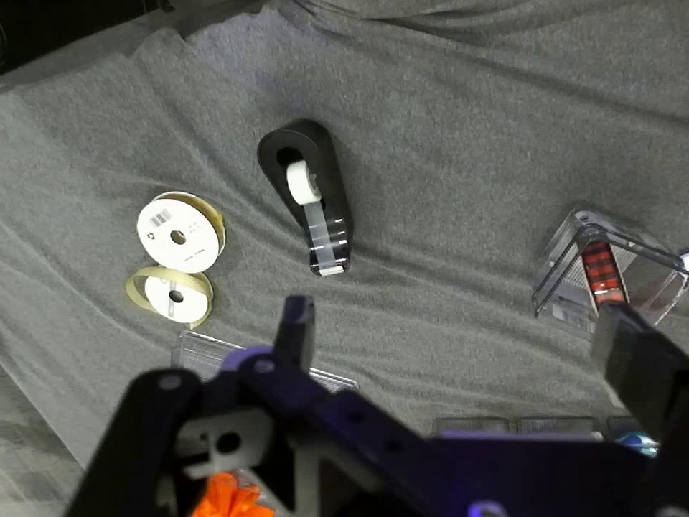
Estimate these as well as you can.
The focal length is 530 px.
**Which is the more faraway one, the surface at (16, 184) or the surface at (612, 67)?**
The surface at (16, 184)

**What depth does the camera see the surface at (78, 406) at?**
0.861 meters

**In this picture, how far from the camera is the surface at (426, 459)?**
0.080 meters

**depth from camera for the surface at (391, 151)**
0.535 meters

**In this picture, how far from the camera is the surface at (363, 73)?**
0.500 meters

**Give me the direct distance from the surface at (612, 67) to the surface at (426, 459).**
0.479 meters

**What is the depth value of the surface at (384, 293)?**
0.632 meters

